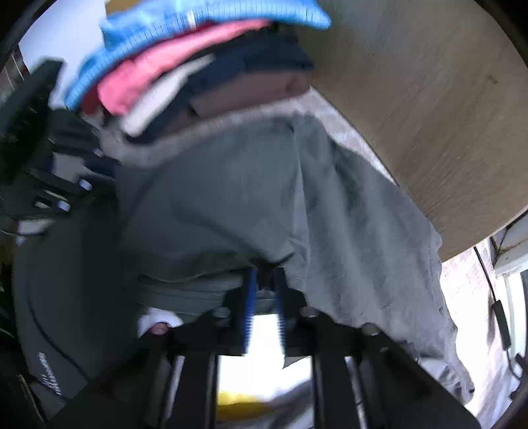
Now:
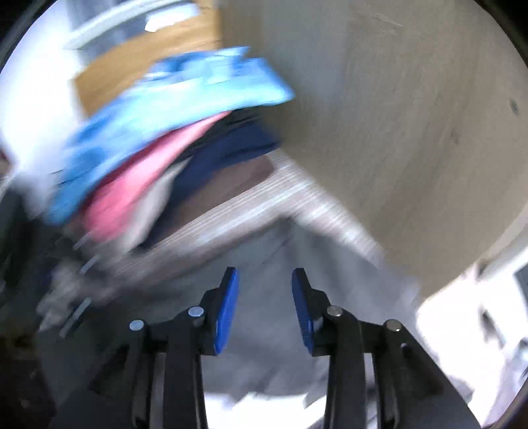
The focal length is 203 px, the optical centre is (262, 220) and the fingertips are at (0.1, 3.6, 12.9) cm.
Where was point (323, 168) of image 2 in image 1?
[353, 101]
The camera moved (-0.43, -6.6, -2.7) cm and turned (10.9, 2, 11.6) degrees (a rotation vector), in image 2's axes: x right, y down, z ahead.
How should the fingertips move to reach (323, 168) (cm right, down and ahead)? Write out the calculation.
In image 1: (353, 101)
Lens distortion: too large to triangulate
Depth by eye ≈ 29.0 cm
Right of the camera ≈ 9.3 cm
Down from the camera ≈ -7.9 cm
From the fingertips = (right, down, depth) - fingertips = (9.3, -7.9, 29.0) - (0.1, 3.6, 12.9) = (9.2, -11.5, 16.1) cm
Between the fingers? no
